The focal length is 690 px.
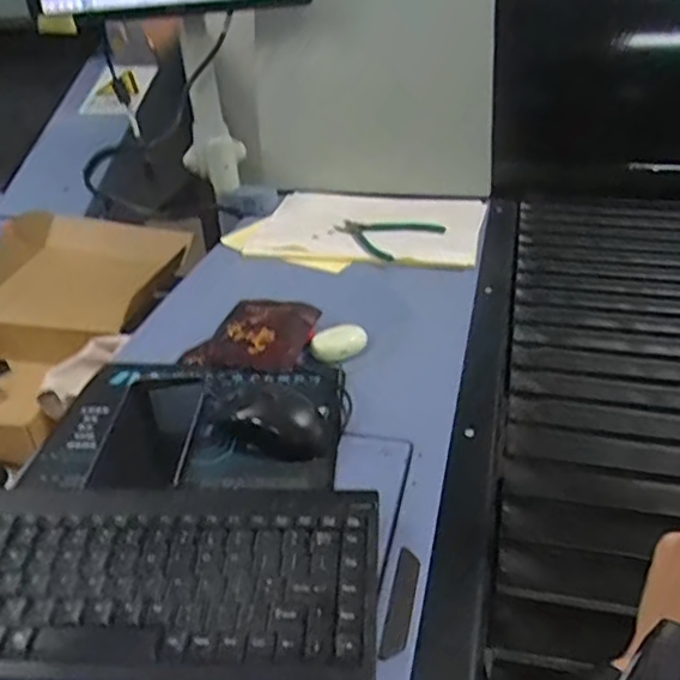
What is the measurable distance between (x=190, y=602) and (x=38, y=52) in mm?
1704

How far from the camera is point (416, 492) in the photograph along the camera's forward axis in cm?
52.4

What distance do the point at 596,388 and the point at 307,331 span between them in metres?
0.305

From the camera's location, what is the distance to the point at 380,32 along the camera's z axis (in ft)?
3.517

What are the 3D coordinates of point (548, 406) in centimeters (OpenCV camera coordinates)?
(18.4, 5.9, 60.8)

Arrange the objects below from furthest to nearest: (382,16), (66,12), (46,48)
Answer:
1. (46,48)
2. (382,16)
3. (66,12)

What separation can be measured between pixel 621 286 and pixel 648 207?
276mm

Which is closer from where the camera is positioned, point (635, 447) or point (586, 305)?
point (635, 447)

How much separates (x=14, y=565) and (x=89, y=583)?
2.17 inches

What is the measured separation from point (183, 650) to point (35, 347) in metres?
0.956

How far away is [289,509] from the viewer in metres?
0.484

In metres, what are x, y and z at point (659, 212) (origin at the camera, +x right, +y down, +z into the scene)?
(0.466, -0.186, 1.006)

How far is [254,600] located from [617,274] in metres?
0.616

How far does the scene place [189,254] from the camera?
1.351 meters

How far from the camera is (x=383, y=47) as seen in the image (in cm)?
108.2

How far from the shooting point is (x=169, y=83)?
5.335 feet

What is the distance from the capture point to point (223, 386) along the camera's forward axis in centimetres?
65.5

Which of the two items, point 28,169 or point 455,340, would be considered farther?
point 28,169

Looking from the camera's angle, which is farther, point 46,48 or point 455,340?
point 46,48

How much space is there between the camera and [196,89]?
1006 mm

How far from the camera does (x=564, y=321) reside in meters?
0.745

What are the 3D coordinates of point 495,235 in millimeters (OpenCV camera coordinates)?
(210, -142, 932)

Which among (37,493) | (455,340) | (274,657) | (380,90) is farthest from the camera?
(380,90)
